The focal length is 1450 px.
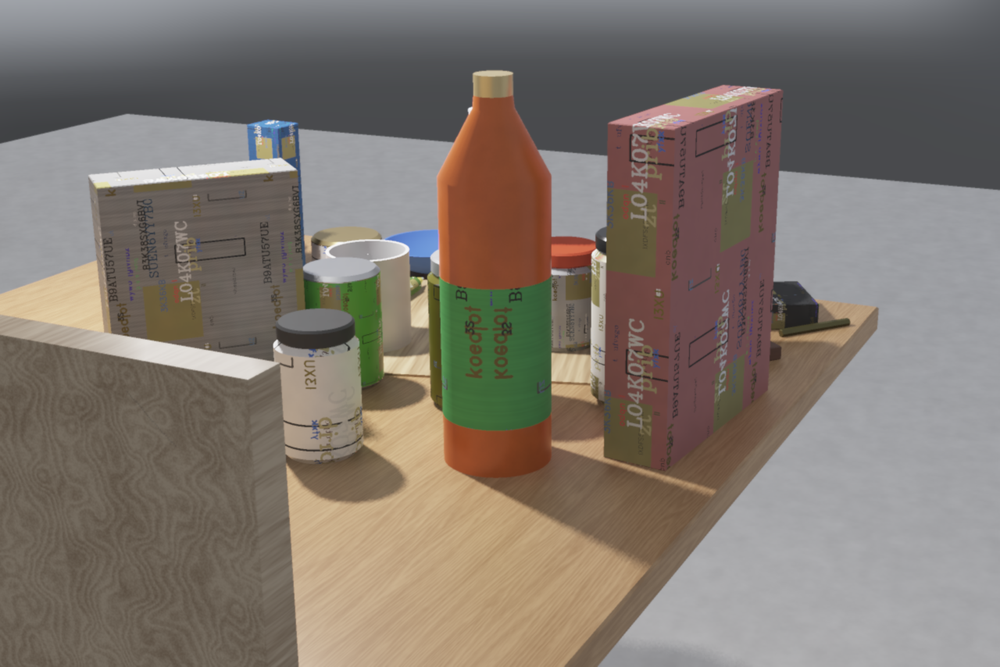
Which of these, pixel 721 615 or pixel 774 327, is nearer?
pixel 774 327

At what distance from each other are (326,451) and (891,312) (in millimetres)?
3274

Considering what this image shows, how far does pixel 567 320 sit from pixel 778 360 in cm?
20.7

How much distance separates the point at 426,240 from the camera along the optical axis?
1.760m

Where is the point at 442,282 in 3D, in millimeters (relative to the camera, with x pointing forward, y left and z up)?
(1120, 44, 40)

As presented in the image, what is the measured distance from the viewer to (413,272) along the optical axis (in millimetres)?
1704

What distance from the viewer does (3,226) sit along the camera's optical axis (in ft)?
17.278

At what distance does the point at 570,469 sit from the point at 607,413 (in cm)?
5.4

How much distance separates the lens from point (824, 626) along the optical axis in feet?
8.179

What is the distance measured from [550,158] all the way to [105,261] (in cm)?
521.9

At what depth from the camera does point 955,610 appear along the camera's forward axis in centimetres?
254.2

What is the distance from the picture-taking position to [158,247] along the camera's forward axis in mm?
1218

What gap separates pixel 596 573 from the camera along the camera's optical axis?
98.8cm

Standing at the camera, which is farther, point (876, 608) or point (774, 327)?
point (876, 608)

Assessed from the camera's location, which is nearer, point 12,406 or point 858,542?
point 12,406

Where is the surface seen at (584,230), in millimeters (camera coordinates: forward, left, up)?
(5120, -300, 363)

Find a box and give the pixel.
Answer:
(200, 254)

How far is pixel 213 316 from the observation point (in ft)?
4.113
